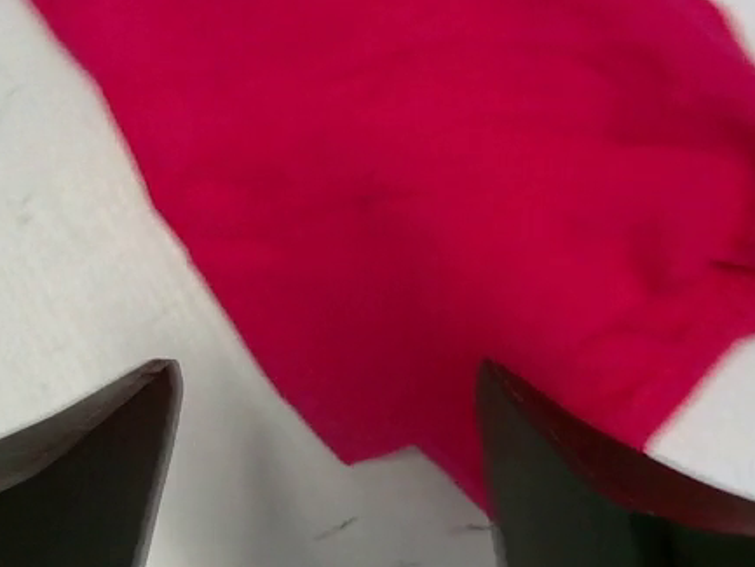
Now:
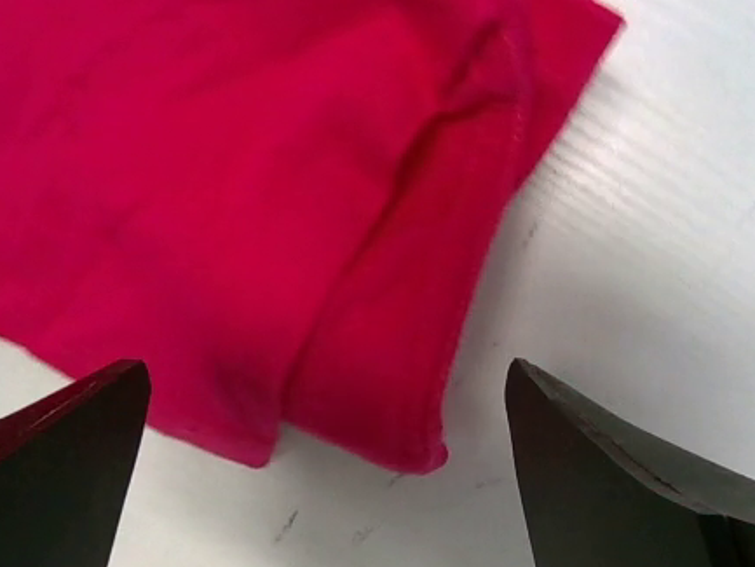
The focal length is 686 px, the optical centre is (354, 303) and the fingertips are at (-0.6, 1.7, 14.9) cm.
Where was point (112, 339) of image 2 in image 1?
[289, 295]
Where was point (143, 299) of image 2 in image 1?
[358, 276]
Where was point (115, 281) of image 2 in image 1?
[338, 247]
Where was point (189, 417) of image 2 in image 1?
[319, 396]
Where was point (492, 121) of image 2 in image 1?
[750, 284]
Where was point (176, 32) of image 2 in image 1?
[528, 72]
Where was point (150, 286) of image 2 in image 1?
[373, 270]
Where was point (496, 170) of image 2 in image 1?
[732, 323]
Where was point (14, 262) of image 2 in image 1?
[238, 175]
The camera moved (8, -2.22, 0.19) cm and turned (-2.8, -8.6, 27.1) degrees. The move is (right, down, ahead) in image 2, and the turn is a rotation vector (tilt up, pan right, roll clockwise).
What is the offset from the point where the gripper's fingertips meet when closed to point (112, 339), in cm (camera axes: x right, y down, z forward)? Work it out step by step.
Match in image 1: (289, 295)
Lens distortion: small
Corrected for the turn = (289, 295) rotated by (2.8, 8.6, -27.1) degrees = (384, 269)
Disparity in x = 384 - 112 = 272 px
Pixels from centre = 384 - 354 = 30 px
Depth = (focal length × move right - pixels from centre × move ahead) / disparity = (686 × 8 - 30 × 0.19) / 272 = (5488 - 5.7) / 272 = 5482.3 / 272 = 20.2 cm
Right of the camera = (x - centre x) × depth / focal length = (112 - 354) × 20.2 / 686 = -7.1 cm
Down from the camera = (y - centre y) × depth / focal length = (339 - 303) × 20.2 / 686 = 1.1 cm
Offset = (right, down, depth) - fingertips = (-7.1, 1.1, 20.2) - (-0.6, 1.7, 14.9) = (-6.5, -0.6, 5.3) cm
Between the fingers? no
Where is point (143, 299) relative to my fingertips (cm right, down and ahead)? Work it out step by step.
Match in image 1: (358, 276)
Lens distortion: small
Corrected for the turn = (358, 276) rotated by (2.8, 8.6, -27.1) degrees = (437, 220)
Disparity in x = 437 - 143 = 294 px
Pixels from centre = 437 - 354 = 83 px
Depth = (focal length × move right - pixels from centre × move ahead) / disparity = (686 × 8 - 83 × 0.19) / 294 = (5488 - 15.77) / 294 = 5472.23 / 294 = 18.6 cm
Right of the camera = (x - centre x) × depth / focal length = (143 - 354) × 18.6 / 686 = -5.7 cm
Down from the camera = (y - centre y) × depth / focal length = (299 - 303) × 18.6 / 686 = -0.1 cm
Offset = (right, down, depth) - fingertips = (-5.7, -0.1, 18.6) - (-0.6, 1.7, 14.9) = (-5.1, -1.8, 3.7) cm
Between the fingers? no
